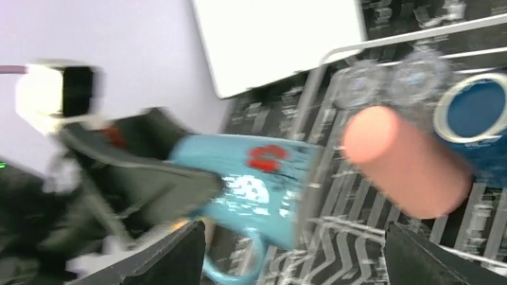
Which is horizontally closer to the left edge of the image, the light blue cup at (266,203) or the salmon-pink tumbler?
the light blue cup
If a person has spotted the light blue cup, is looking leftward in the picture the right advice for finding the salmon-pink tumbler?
no
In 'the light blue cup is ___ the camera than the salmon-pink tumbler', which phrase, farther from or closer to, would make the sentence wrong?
farther from
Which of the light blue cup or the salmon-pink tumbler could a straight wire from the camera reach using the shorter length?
the light blue cup
